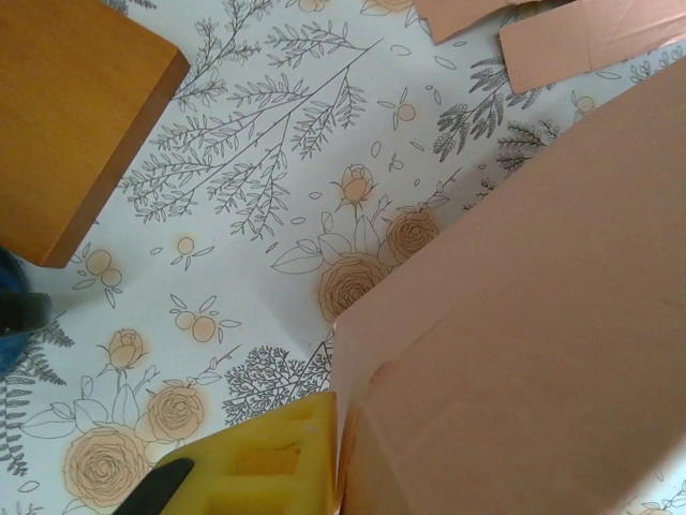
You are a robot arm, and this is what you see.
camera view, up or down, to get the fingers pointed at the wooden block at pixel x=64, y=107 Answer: up
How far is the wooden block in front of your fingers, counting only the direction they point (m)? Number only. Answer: 0.132
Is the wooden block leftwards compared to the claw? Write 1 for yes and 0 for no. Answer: 1
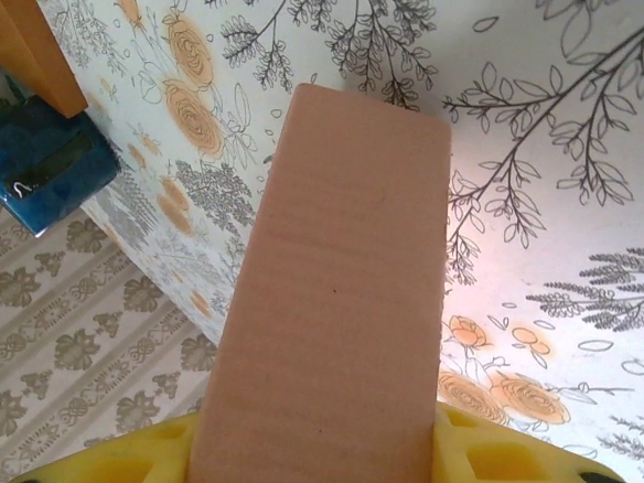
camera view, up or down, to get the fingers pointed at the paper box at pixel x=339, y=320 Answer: up
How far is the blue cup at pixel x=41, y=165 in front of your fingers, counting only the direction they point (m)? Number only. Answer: 0.227
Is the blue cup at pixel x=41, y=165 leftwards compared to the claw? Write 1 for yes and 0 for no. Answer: 1
